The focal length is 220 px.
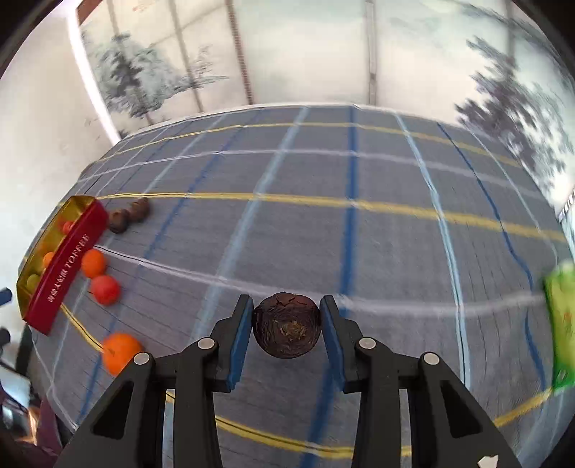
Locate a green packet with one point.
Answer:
[561,320]

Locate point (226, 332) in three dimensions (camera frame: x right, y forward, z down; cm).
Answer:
(-2.5, 8.6, 3.7)

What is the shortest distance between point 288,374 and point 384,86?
0.855m

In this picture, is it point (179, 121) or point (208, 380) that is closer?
point (208, 380)

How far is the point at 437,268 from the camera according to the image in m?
0.160

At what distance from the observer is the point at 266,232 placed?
0.211m

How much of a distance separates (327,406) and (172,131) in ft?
2.099

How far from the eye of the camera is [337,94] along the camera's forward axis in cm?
67.5

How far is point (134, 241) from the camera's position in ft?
0.757

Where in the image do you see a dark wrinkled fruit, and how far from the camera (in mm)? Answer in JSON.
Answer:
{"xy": [286, 326], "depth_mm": 108}

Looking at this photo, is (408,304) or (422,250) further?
(422,250)

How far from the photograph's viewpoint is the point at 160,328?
0.159 meters

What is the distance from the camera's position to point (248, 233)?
213mm

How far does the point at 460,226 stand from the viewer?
183mm

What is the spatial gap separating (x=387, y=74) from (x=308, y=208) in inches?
27.89

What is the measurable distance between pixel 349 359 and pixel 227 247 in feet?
0.529

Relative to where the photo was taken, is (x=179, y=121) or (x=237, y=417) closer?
(x=237, y=417)

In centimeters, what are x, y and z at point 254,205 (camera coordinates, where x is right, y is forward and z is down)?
(-3.5, 23.7, -4.3)

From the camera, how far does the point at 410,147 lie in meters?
0.286

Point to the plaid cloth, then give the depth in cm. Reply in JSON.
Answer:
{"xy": [359, 230], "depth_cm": 19.7}
